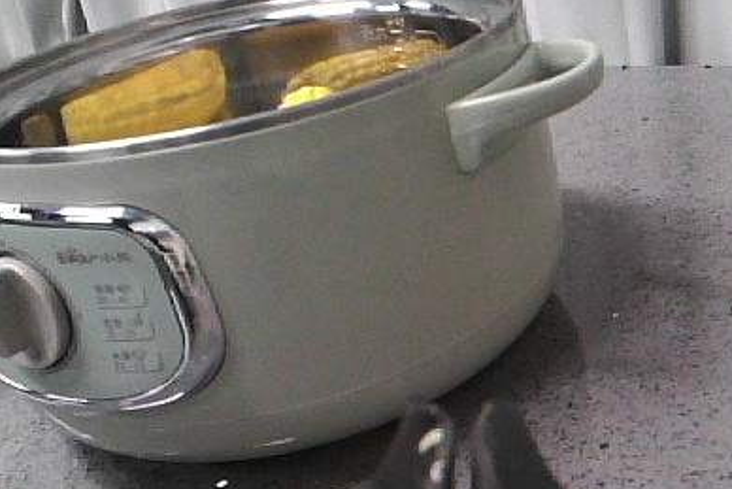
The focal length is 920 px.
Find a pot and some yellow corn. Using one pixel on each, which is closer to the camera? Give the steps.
Pot: pixel (248, 284), depth ≈ 29.6 cm
Yellow corn: pixel (172, 95), depth ≈ 46.3 cm
Depths: 29.6 < 46.3
Answer: pot
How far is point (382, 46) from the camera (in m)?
0.46
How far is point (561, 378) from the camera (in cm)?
36.9
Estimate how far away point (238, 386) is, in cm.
31.1
